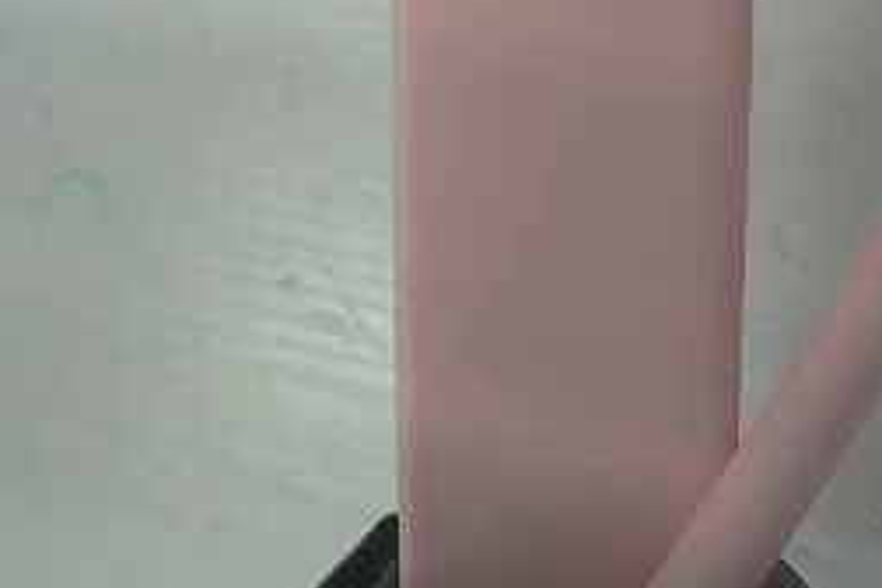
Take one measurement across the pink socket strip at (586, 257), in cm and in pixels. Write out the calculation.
Real span ≈ 2.5 cm
Edges: (400, 257), (740, 257)
Span in pixels = 740 - 400 = 340 px
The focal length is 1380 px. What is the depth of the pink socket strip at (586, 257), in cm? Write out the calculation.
Distance from the camera = focal length × real span / span in pixels = 1380 × 2.5 / 340 = 10.1 cm
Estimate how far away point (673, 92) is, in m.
0.101
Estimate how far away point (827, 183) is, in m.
0.191
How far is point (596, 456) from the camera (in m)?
0.106
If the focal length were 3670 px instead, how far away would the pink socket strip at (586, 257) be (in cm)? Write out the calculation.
Distance from the camera = focal length × real span / span in pixels = 3670 × 2.5 / 340 = 27.0 cm
